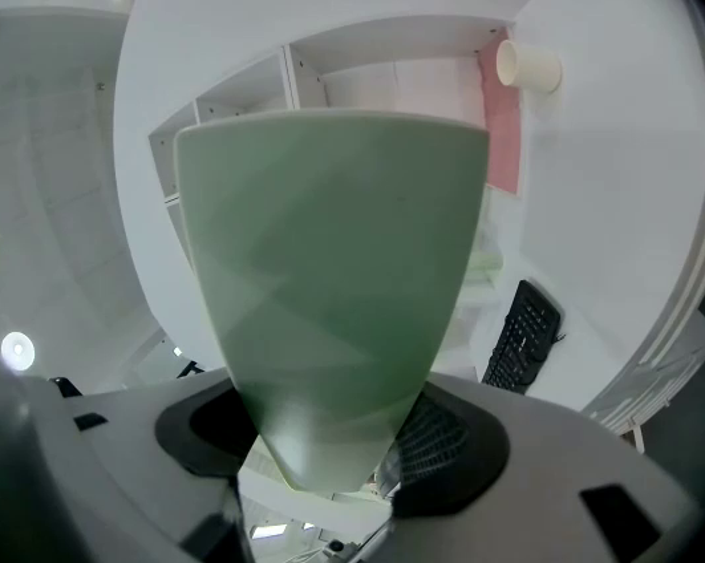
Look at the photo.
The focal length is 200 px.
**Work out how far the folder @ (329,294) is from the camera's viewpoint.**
4.0 cm.

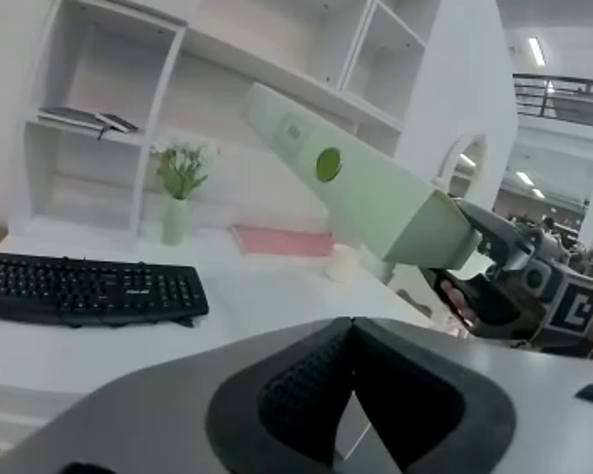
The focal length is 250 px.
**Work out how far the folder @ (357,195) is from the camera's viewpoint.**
17.1 cm.

